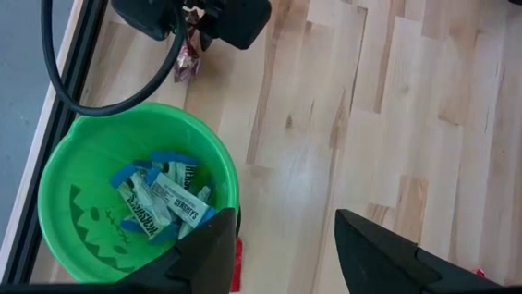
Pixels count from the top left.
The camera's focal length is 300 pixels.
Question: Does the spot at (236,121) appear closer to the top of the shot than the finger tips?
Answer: yes

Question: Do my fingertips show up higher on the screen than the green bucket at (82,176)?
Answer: no

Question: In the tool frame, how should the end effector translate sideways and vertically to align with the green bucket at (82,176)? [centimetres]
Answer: left 18.2 centimetres, then down 4.9 centimetres

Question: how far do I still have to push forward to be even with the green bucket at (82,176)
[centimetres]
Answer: 17.1 centimetres

